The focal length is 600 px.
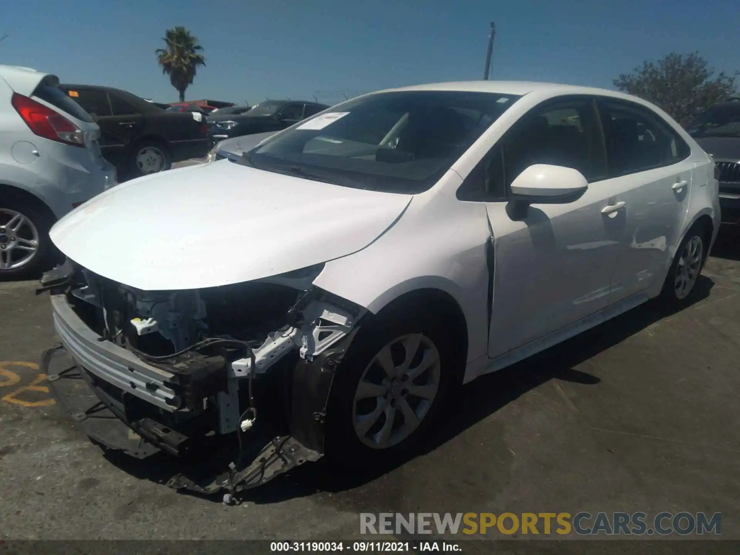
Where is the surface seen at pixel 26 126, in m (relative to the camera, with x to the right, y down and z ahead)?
(-2.66, -1.17, 4.64)

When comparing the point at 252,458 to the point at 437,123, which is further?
the point at 437,123

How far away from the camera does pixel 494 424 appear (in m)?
3.14

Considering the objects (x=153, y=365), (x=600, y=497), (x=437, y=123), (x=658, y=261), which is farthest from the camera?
(x=658, y=261)

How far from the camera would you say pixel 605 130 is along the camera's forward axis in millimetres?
3688

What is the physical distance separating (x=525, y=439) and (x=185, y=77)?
54.3m

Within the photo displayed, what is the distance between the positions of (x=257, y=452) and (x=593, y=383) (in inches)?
87.4

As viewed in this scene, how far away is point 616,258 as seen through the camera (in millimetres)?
3641

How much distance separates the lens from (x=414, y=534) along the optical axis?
235cm

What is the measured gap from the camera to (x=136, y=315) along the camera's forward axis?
2412 millimetres

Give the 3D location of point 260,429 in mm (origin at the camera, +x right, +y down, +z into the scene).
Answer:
(-441, 613, 2416)

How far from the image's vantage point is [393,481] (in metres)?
2.62

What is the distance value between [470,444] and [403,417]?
45cm

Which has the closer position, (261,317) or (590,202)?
(261,317)

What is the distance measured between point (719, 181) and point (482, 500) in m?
5.57

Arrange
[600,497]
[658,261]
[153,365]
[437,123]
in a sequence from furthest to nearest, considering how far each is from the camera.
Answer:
[658,261] > [437,123] > [600,497] > [153,365]

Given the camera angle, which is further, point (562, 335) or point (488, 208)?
point (562, 335)

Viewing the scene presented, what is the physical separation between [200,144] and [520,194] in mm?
9077

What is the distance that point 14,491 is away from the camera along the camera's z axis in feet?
8.07

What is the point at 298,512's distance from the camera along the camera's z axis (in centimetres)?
239

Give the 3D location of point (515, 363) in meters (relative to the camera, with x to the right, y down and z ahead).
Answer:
(0.91, 0.54, 3.74)

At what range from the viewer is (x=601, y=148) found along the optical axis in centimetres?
363

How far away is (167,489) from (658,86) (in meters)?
23.3
